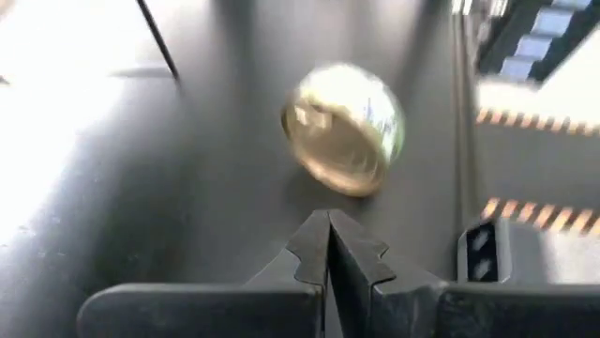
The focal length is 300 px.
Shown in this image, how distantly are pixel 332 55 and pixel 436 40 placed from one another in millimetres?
120

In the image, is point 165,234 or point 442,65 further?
point 442,65

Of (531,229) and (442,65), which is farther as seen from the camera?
(442,65)

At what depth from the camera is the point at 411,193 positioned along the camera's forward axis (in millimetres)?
249

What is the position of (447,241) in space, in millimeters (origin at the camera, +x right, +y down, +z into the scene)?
(111, 53, 230)

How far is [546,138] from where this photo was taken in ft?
4.14

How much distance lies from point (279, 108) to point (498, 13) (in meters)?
0.41

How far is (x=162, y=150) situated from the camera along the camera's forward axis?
27.1 cm

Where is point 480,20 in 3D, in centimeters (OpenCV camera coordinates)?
(29.6, -25.0, 49.7)

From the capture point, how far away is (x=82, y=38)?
1.121ft

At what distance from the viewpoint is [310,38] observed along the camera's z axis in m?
0.34

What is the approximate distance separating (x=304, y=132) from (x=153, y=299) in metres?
0.19

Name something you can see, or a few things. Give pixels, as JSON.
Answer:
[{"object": "gold round tin", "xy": [344, 129]}]

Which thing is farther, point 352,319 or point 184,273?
point 184,273

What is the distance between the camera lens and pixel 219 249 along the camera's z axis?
0.750ft

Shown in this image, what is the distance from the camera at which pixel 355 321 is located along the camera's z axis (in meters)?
0.07

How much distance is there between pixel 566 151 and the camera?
4.037 feet

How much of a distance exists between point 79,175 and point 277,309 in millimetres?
294
